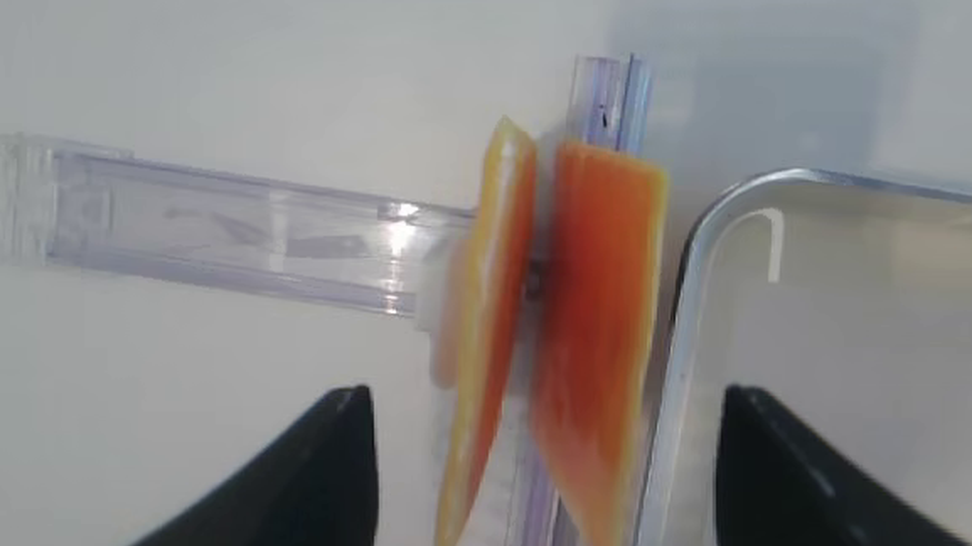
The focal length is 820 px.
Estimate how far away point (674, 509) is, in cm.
25.8
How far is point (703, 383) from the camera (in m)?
0.252
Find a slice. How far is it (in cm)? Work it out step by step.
Location: (608, 194)
Opposite edges: (575, 522), (615, 152)
Span in pixels = √((615 - 575)² + (522 - 152)²) = 372 px
Actual span ≈ 8.6 cm
Depth = focal length · actual span / span in pixels = 820 · 8.6 / 372 = 19.0 cm
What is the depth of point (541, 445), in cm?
23.6
